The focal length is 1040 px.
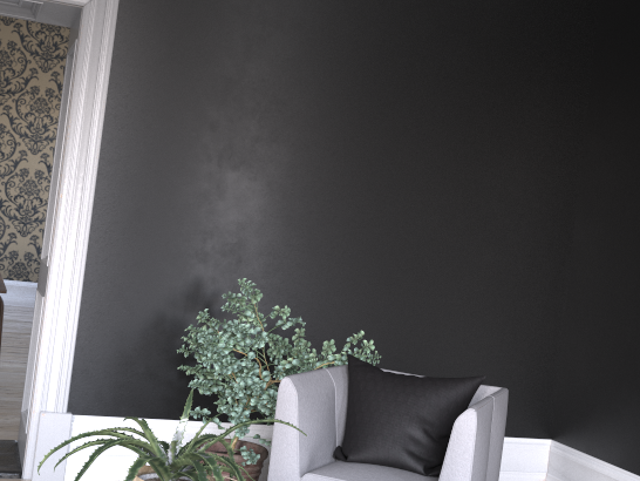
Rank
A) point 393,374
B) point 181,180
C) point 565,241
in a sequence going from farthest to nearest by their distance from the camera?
point 565,241, point 181,180, point 393,374

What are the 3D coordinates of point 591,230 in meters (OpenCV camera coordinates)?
(1.57, -0.06, 5.98)

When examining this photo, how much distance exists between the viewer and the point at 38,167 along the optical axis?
13925 mm

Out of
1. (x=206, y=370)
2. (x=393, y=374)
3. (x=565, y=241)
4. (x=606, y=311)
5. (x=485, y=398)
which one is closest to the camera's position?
(x=485, y=398)

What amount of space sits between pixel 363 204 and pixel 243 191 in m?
0.69

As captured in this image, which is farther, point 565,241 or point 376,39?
point 565,241

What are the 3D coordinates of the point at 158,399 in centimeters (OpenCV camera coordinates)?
(-83, 82, 542)

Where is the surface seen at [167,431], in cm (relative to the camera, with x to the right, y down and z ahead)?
(-79, 98, 542)

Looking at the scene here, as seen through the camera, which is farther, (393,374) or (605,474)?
(605,474)

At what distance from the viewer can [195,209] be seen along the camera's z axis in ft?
17.8

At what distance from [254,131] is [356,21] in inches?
33.3

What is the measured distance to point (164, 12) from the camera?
5341 millimetres

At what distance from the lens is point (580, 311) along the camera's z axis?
600cm

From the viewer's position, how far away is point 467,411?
379 cm

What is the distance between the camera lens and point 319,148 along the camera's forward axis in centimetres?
563

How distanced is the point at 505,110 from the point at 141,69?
210cm

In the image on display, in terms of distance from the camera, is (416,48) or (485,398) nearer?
(485,398)

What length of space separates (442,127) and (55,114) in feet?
30.2

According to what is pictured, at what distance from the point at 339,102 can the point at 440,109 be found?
61cm

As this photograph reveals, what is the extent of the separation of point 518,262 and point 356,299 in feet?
3.35

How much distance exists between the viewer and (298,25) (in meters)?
5.57

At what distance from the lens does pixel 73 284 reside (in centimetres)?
524

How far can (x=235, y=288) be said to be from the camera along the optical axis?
5519 mm
